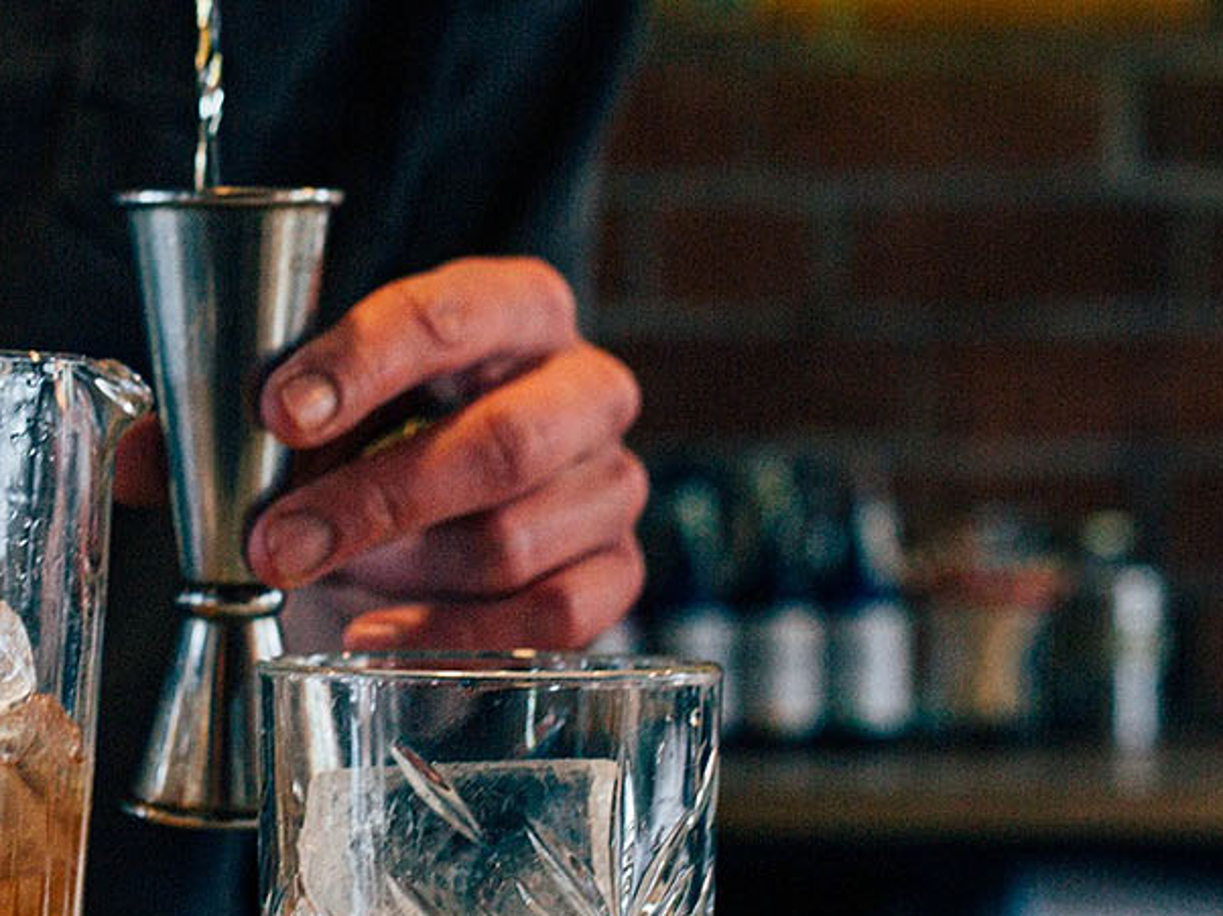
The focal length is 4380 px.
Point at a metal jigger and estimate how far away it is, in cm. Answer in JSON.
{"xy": [220, 468], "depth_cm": 82.3}
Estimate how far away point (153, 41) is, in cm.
119.0
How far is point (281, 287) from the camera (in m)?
0.808
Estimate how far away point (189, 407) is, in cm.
81.8
